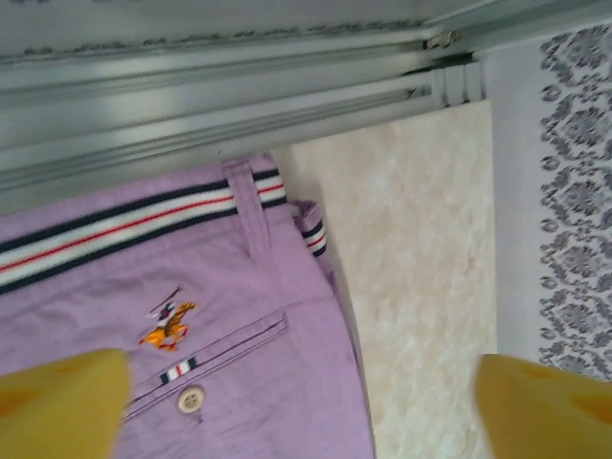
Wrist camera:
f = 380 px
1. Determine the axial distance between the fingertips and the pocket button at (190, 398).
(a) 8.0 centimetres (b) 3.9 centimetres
a
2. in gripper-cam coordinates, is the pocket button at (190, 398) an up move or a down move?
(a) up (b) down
b
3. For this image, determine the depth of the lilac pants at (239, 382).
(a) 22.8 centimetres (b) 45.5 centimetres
a
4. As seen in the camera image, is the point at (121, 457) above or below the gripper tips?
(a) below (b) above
a
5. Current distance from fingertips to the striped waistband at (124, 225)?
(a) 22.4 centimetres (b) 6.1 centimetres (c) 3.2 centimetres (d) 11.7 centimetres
d
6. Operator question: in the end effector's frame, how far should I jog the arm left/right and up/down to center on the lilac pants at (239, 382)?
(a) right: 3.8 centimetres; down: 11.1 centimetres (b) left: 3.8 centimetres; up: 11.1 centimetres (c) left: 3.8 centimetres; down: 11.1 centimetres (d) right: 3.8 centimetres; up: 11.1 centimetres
c
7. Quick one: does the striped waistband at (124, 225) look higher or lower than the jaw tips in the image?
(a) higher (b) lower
a
